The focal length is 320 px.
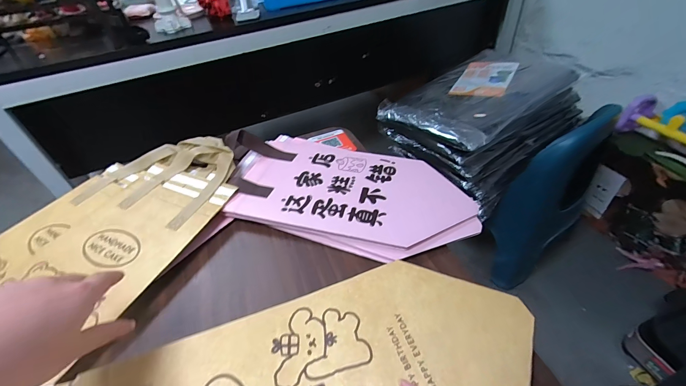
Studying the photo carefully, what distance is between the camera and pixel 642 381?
80.9cm

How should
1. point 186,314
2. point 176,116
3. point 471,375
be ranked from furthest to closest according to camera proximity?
point 176,116 > point 186,314 > point 471,375

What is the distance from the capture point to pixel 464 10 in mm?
1342

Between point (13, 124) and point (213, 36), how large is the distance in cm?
56.1

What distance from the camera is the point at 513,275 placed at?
3.366ft

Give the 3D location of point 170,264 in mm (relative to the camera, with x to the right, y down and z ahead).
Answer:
(-237, 97, 438)

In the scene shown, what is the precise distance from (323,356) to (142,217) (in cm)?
36.7

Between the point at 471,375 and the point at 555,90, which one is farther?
the point at 555,90

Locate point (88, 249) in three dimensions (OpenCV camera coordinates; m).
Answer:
(-0.365, 0.082, 0.459)

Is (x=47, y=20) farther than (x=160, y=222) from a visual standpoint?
Yes

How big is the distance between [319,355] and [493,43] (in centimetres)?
157.2

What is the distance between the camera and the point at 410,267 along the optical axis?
375 millimetres

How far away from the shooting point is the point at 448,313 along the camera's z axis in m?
0.331

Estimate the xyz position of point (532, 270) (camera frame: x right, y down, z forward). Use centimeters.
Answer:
(61.8, 25.3, 104.3)

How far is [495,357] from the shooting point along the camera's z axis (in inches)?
11.76

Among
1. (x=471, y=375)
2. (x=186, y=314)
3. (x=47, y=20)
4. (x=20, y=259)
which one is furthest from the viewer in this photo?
(x=47, y=20)

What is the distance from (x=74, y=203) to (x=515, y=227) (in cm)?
102.6

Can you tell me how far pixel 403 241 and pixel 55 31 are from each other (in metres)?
1.159

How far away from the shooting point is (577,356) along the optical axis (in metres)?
0.859

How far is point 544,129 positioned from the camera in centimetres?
86.5

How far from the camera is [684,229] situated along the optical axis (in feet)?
3.062

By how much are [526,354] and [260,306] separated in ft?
0.975

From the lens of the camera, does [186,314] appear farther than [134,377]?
Yes
